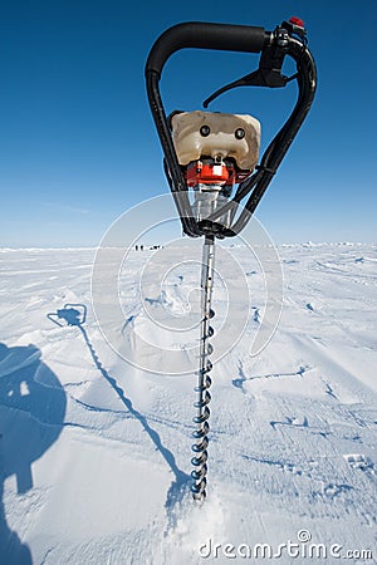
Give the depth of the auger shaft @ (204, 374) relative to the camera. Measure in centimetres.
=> 110.8 cm.
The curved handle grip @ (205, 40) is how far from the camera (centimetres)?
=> 74.9 cm.
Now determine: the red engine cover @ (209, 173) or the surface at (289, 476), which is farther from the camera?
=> The surface at (289, 476).
